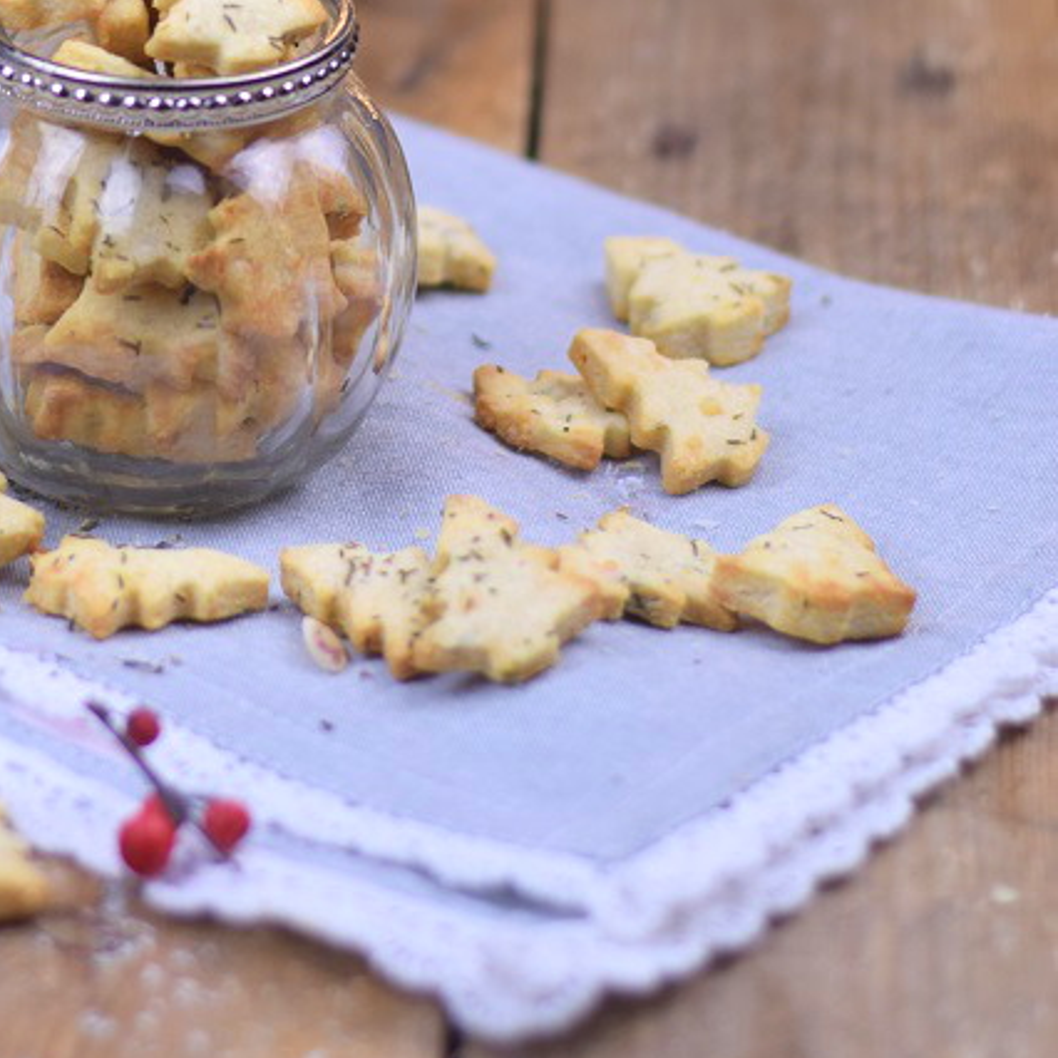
What's the biggest dimension of the scattered cookie on napkin at pixel (x=142, y=587)? Measure in cm. Leave out the unit.
3.4
